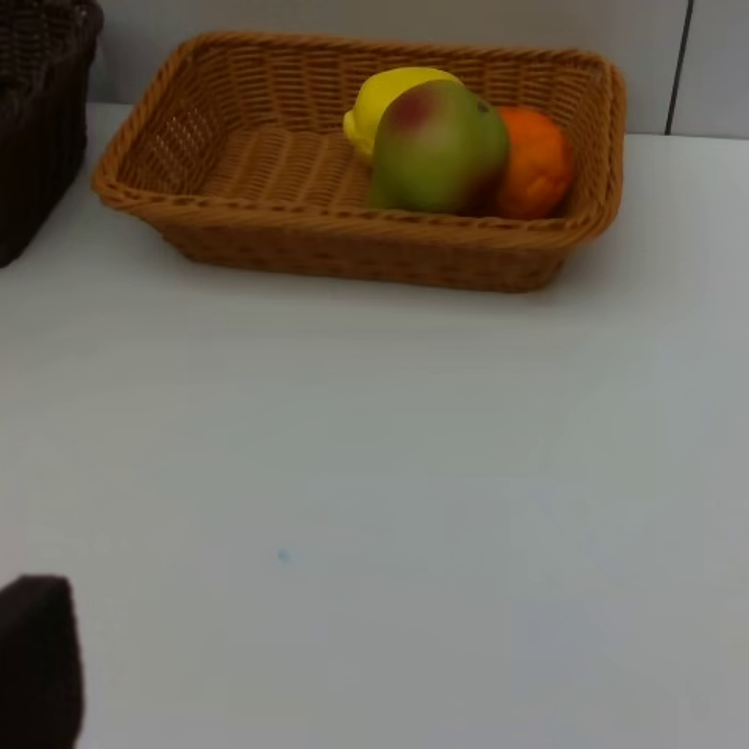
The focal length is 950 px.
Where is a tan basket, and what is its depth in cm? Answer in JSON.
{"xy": [242, 234], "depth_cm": 55.3}
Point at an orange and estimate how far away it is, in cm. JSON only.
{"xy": [539, 161], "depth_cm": 56.4}
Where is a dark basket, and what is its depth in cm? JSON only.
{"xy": [7, 158], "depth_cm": 55.8}
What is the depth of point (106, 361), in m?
0.540
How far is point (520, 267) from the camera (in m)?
0.546
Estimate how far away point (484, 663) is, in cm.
41.1
